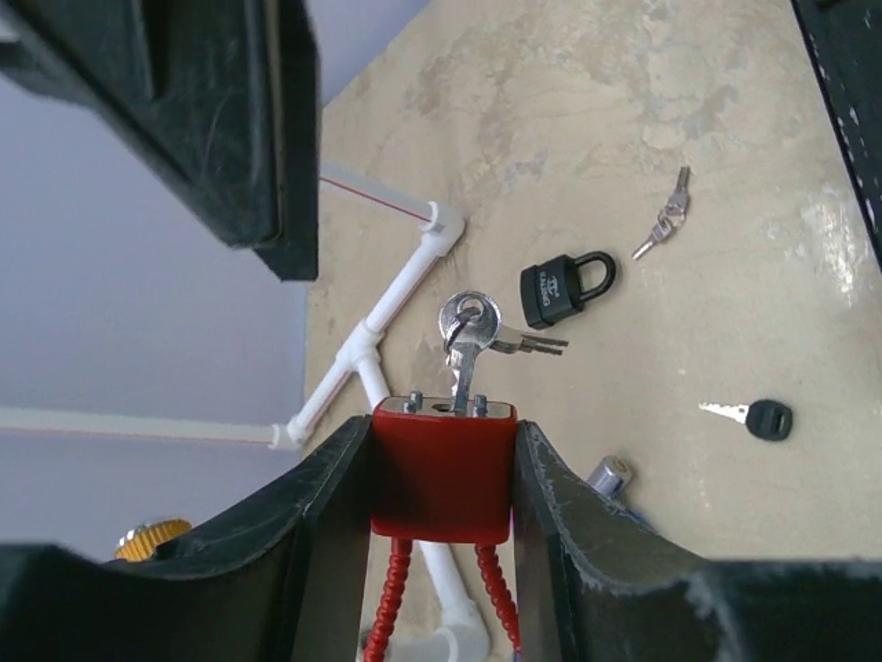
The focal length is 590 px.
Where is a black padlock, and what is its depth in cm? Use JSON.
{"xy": [554, 295], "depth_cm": 51.1}
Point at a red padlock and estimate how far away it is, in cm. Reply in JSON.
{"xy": [444, 454], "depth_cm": 13.2}
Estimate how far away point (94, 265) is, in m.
0.723
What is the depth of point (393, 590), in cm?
14.5
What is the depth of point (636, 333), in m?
0.476
